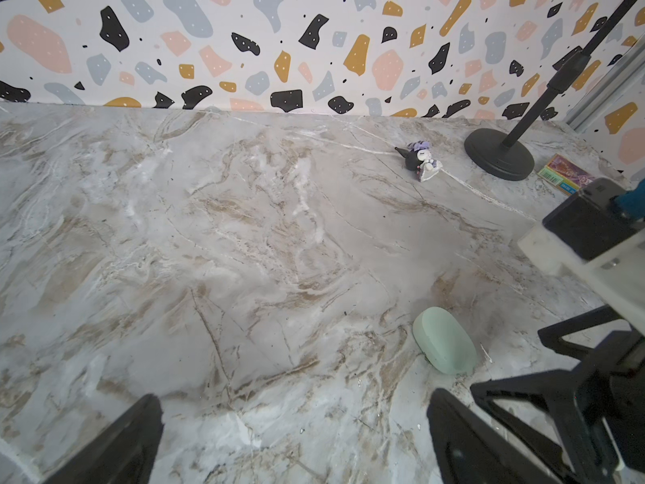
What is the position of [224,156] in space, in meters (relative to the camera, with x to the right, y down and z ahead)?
(-0.138, -0.110, 0.369)

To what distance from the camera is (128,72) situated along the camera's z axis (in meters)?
0.373

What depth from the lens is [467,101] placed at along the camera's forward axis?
1.937 feet

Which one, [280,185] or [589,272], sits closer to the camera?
[589,272]

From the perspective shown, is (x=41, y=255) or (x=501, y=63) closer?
(x=41, y=255)

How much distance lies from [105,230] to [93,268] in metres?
0.043

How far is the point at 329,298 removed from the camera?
28.7 centimetres

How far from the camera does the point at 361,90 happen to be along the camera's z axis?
50.7 centimetres

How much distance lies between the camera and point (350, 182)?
39.9cm

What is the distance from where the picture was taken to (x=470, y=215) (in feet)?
1.370

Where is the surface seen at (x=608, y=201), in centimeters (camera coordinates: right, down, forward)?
(15.3, -2.0, 16.6)

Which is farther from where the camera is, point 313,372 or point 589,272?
point 313,372

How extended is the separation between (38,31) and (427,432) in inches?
23.71

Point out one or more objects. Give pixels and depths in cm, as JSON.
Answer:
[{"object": "case", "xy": [444, 340], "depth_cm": 27.1}]

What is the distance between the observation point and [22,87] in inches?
13.51

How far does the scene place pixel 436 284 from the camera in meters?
0.332

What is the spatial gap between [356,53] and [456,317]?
1.305 ft

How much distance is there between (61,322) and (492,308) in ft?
1.444
